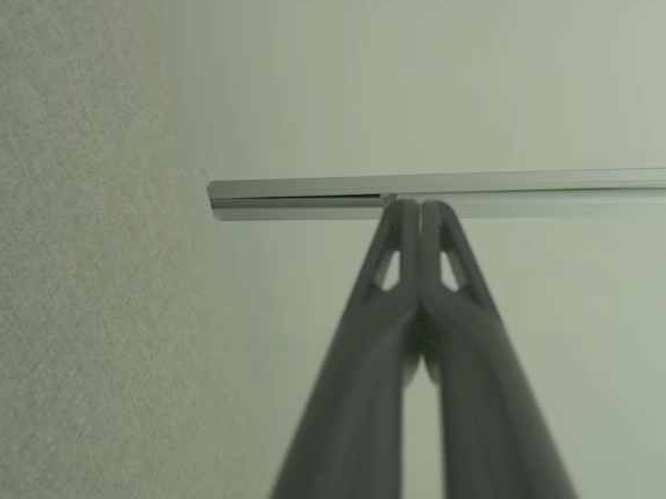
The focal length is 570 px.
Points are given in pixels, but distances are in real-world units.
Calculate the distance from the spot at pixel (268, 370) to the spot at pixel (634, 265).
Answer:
0.582 meters
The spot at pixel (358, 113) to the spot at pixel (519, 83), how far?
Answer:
0.203 meters
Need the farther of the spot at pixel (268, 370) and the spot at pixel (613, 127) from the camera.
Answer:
the spot at pixel (268, 370)
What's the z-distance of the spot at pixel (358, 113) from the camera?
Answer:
0.697 meters
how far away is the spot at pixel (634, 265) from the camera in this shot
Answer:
0.766 meters
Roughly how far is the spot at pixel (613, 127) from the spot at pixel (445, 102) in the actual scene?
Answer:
0.218 meters
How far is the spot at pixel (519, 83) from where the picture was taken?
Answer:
0.644 meters
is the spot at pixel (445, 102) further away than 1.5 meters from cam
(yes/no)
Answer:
no
